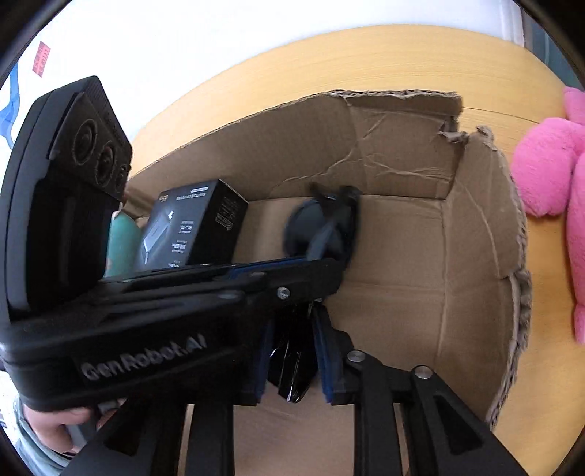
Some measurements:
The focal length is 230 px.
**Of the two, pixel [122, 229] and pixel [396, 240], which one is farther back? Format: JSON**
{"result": "pixel [122, 229]"}

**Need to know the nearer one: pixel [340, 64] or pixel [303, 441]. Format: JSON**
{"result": "pixel [303, 441]"}

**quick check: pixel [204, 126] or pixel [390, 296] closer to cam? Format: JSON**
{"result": "pixel [390, 296]"}

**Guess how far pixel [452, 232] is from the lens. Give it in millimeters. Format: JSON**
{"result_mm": 102}

